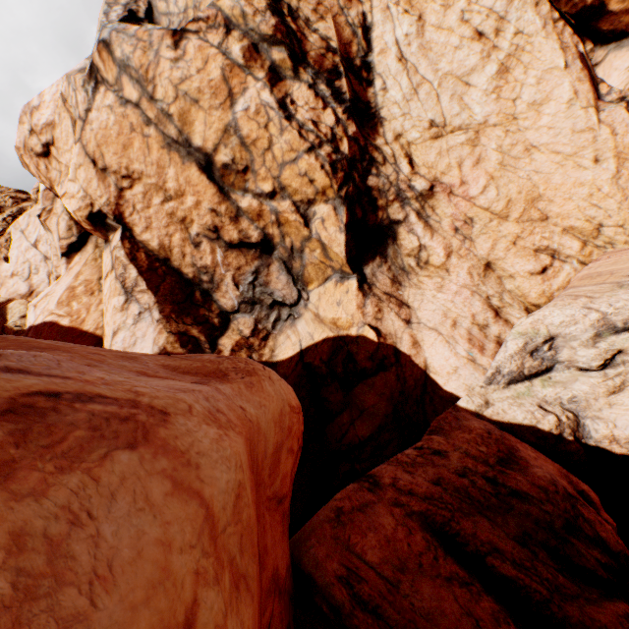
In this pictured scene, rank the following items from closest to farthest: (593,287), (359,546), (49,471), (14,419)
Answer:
(49,471) < (14,419) < (359,546) < (593,287)

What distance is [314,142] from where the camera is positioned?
13227 mm

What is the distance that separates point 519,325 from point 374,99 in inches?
486

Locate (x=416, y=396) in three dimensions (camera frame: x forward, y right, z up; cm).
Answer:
(1175, 380, -307)

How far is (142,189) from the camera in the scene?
15531 millimetres

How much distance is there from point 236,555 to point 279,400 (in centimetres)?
457

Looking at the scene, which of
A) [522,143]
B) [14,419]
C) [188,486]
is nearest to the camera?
[14,419]

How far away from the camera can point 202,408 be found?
3340 millimetres

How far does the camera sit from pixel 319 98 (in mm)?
13875

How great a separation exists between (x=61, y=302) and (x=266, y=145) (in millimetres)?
14697

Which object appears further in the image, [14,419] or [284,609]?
[284,609]

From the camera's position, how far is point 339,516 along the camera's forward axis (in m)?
7.52

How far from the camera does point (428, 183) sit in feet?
47.7

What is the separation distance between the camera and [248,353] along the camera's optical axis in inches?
620

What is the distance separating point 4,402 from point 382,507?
7501 mm

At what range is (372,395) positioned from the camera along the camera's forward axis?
11945 millimetres

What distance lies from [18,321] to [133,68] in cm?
2859

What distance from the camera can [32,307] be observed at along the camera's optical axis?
19.1 meters

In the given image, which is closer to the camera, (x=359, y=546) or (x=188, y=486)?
(x=188, y=486)

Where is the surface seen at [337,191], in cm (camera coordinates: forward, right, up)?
(1365, 100, 535)

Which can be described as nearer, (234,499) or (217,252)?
(234,499)

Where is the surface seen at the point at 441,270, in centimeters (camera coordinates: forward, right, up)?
(1448, 586, 201)

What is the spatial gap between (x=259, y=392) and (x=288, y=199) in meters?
10.5
